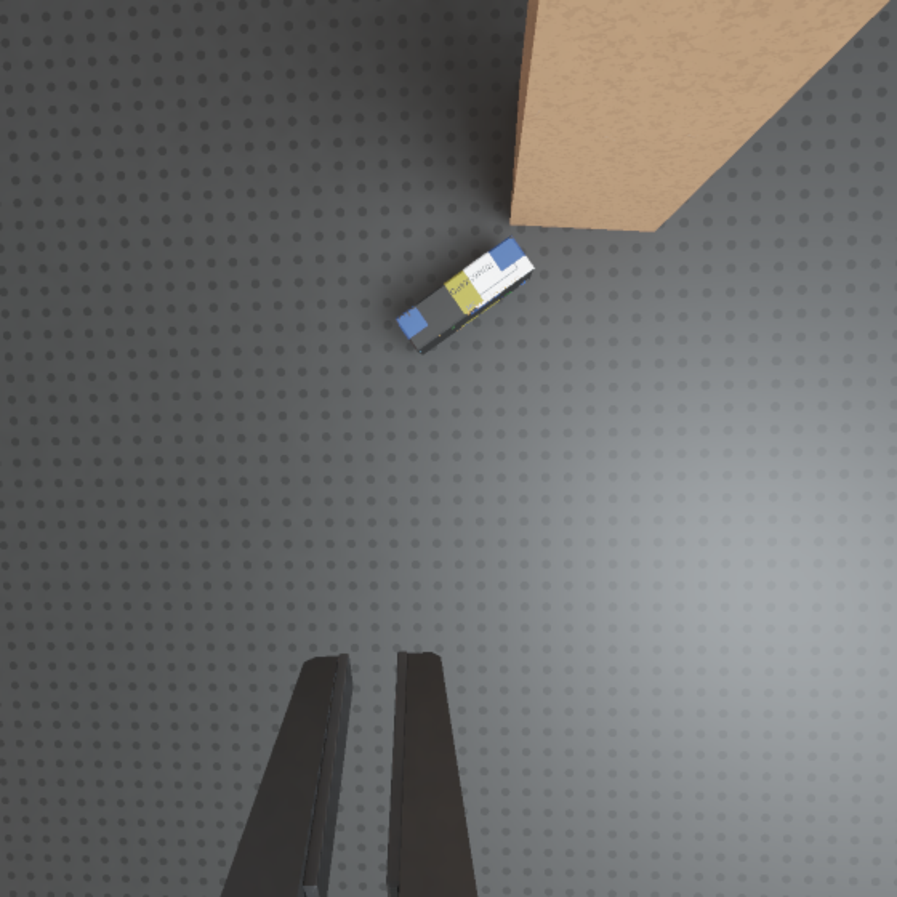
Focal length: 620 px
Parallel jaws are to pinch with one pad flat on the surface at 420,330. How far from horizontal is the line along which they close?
Approximately 90°
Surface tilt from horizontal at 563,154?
Approximately 90°
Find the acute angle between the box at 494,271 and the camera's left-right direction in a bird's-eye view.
Approximately 35°
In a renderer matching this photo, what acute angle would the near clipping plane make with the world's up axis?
Approximately 84°
